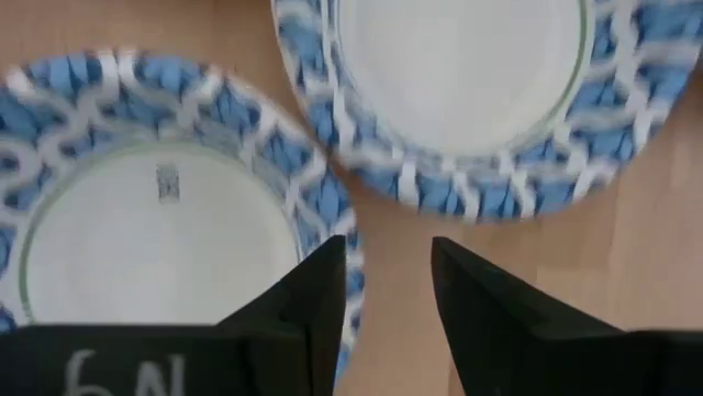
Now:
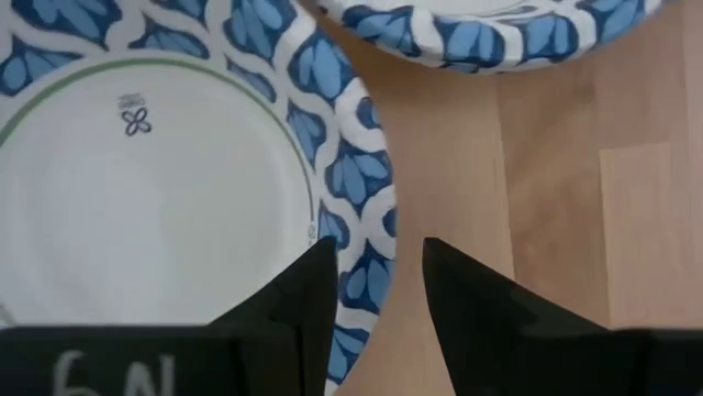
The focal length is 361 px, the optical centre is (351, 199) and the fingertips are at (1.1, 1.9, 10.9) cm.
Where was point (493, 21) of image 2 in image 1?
[461, 184]
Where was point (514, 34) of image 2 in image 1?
[474, 197]
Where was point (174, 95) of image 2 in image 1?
[203, 173]
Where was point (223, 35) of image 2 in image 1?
[254, 150]
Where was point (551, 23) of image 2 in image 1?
[504, 193]
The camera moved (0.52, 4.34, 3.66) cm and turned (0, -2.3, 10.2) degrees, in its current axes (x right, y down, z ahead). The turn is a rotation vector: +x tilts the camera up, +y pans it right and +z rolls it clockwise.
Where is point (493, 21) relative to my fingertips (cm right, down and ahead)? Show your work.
Match in image 1: (461, 184)
Lens distortion: small
With the camera's turn undone = (461, 184) rotated by (0, 2.3, -10.2) degrees = (472, 163)
Shift in y = 163 - 21 = 142 px
Pixels from centre = 163 - 199 = -36 px
Depth = (focal length * move down - pixels from centre * move ahead) / shift = (361 * 4.34 - (-36) * 3.66) / 142 = (1566.74 - (-131.76)) / 142 = 1698.5 / 142 = 12.0 cm
Right of the camera = (x - centre x) * depth / focal length = (493 - 351) * 12.0 / 361 = 4.7 cm
Down from the camera = (y - centre y) * depth / focal length = (21 - 199) * 12.0 / 361 = -5.9 cm
Offset = (right, down, depth) - fingertips = (4.7, -5.9, 12.0) - (1.1, 1.9, 10.9) = (3.6, -7.8, 1.1) cm
Is that point where the fingertips would close? no
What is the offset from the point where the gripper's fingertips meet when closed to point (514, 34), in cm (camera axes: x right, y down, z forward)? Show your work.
Match in image 1: (474, 197)
Lens distortion: small
With the camera's turn undone = (474, 197) rotated by (0, 2.3, -10.2) degrees = (488, 174)
Shift in y = 174 - 34 = 140 px
Pixels from centre = 174 - 199 = -25 px
Depth = (focal length * move down - pixels from centre * move ahead) / shift = (361 * 4.34 - (-25) * 3.66) / 140 = (1566.74 - (-91.5)) / 140 = 1658.24 / 140 = 11.8 cm
Right of the camera = (x - centre x) * depth / focal length = (514 - 351) * 11.8 / 361 = 5.3 cm
Down from the camera = (y - centre y) * depth / focal length = (34 - 199) * 11.8 / 361 = -5.4 cm
Offset = (right, down, depth) - fingertips = (5.3, -5.4, 11.8) - (1.1, 1.9, 10.9) = (4.2, -7.3, 0.9) cm
Is that point where the fingertips would close? no
